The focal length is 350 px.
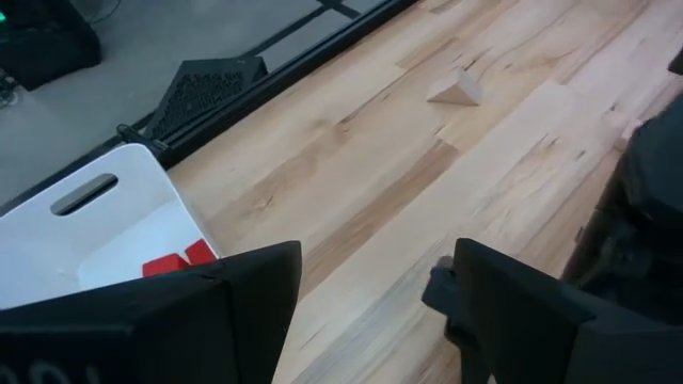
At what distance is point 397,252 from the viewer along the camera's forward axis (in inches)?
11.93

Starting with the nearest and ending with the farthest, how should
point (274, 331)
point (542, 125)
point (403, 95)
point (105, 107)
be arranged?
point (274, 331) < point (542, 125) < point (403, 95) < point (105, 107)

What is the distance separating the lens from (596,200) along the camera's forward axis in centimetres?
30.4

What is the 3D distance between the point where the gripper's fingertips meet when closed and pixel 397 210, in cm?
22.0

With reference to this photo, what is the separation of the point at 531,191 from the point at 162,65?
2.21 meters

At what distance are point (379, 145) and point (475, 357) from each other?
236mm

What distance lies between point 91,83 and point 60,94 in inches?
7.02

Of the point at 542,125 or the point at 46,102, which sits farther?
the point at 46,102

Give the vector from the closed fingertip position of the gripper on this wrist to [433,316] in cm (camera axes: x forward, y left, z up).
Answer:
(16.1, -5.9, -7.5)

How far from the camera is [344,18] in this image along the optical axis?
1.98m

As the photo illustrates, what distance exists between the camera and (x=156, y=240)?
34.1cm

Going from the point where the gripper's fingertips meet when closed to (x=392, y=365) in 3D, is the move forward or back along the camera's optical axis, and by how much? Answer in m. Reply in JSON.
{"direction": "forward", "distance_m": 0.146}

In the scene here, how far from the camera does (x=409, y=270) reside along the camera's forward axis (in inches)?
11.55

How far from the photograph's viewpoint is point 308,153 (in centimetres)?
37.8

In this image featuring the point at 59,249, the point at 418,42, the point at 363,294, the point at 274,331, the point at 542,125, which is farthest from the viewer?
the point at 418,42

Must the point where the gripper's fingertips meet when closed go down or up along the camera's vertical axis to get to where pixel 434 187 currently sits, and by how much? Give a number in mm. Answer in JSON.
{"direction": "up", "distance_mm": 28}

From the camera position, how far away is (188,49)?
2036mm

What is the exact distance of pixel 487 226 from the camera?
30.5 cm

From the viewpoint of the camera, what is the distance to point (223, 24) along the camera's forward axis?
2135 mm

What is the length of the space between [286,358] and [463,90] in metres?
0.32

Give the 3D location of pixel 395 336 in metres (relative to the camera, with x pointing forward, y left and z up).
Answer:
(0.267, -0.039, -0.109)

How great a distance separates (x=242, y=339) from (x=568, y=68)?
46.5 cm

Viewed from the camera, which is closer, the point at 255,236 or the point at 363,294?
the point at 363,294

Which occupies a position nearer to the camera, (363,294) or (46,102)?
(363,294)

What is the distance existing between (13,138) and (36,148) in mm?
208

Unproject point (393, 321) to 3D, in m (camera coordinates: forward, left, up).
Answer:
(0.273, -0.038, -0.099)

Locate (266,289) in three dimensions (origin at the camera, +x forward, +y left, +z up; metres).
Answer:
(0.076, 0.017, -0.021)
